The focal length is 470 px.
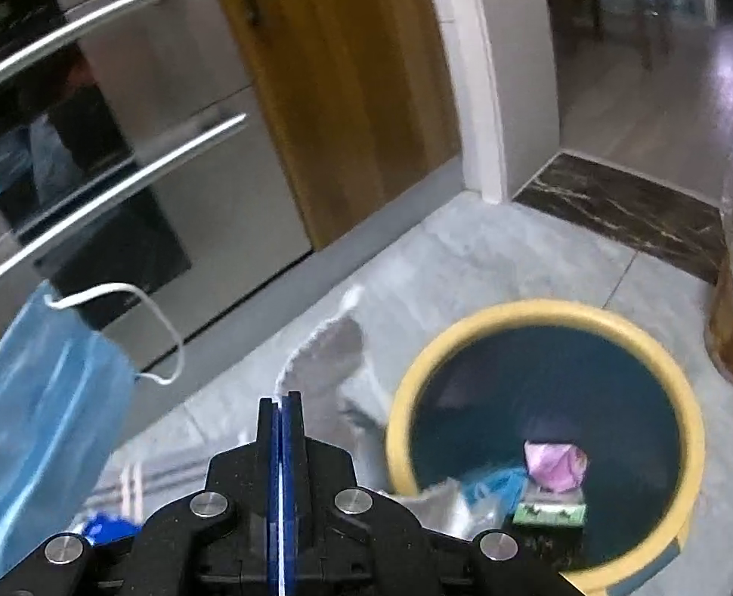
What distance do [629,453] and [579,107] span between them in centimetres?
125.2

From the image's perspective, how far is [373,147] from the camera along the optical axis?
0.815 meters

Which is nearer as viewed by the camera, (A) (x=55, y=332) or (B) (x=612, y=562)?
(A) (x=55, y=332)

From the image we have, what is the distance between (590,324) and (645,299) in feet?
1.429

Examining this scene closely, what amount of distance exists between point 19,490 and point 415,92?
872 mm

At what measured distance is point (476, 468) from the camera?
1.752ft

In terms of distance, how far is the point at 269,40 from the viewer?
59.1 centimetres

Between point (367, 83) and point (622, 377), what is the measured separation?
2.011 ft

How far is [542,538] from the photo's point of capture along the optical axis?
408 mm

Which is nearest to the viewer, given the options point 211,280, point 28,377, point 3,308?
point 28,377

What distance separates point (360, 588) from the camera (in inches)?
2.63

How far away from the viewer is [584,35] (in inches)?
73.64

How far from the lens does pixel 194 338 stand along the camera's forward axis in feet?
2.359

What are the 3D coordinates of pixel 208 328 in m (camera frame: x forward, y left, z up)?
(0.731, 0.256, -0.051)

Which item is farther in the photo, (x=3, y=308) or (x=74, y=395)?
(x=3, y=308)

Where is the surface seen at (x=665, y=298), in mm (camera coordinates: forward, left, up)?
(706, -538, -1)

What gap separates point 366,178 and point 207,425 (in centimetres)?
51.5

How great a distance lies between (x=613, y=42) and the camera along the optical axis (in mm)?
1761

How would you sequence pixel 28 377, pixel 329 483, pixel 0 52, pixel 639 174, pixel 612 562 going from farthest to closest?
pixel 639 174 → pixel 0 52 → pixel 612 562 → pixel 28 377 → pixel 329 483

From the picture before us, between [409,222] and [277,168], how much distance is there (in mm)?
358

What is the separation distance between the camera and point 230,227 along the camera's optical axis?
680 mm

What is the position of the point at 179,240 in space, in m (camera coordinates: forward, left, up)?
(0.628, 0.267, 0.083)

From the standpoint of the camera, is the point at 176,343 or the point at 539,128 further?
the point at 539,128
